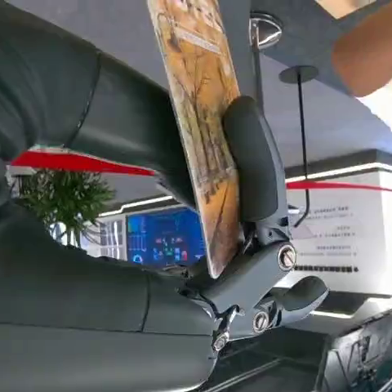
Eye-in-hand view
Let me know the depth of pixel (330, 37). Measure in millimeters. 1789 millimeters.
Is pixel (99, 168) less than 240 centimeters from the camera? Yes.
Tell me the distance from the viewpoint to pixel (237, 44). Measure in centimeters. 134.5 centimeters.
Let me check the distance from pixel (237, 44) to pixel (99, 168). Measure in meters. 0.706 meters.
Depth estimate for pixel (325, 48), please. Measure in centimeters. 189.5 centimeters.
